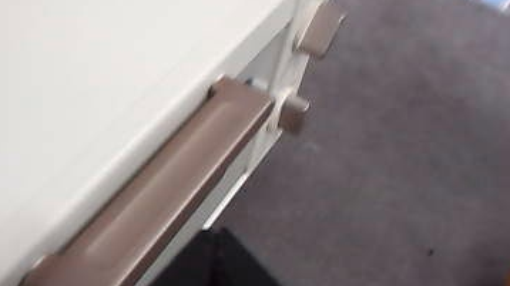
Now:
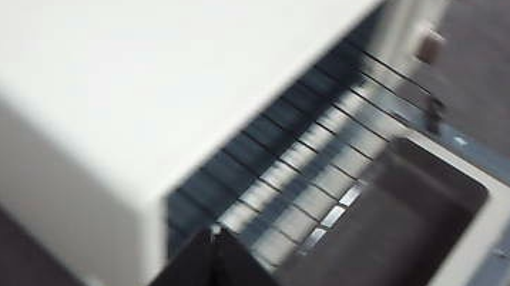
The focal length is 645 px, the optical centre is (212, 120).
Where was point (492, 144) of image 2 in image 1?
[377, 222]
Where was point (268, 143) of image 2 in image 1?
hidden
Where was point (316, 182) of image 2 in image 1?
out of view
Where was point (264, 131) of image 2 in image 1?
hidden
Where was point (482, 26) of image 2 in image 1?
[351, 83]
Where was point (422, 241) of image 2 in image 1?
out of view
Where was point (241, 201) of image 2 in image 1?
out of view
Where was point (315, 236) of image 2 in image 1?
out of view
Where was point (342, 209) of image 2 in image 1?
out of view
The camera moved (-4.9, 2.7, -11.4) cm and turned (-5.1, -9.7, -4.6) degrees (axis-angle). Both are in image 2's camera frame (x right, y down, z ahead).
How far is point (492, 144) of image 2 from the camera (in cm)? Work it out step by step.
In image 1: (377, 222)
Lens distortion: small
Corrected for the turn = (377, 222) rotated by (5.1, 9.7, 4.6) degrees = (490, 186)
Parallax in y = 186 - 144 = 42 px
Pixels from centre = 186 - 120 = 66 px
Depth = (focal length * move down - pixels from centre * move ahead) / parallax = (645 * 2.7 - 66 * (-11.4)) / 42 = (1741.5 - (-752.4)) / 42 = 2493.9 / 42 = 59.4 cm
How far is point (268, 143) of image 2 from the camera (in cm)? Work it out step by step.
In image 1: hidden, so can't triangulate
Depth ≈ 53.2 cm
